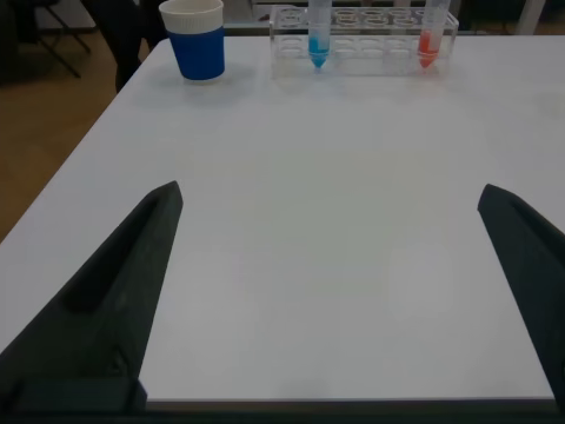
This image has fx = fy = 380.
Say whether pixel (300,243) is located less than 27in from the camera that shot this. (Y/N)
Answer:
Y.
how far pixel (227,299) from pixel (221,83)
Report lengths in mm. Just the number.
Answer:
340
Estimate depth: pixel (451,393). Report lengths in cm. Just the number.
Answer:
21.2
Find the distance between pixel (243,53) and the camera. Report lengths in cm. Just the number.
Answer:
58.4
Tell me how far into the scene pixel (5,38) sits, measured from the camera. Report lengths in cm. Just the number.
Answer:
205.1
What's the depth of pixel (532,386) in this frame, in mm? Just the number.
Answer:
212
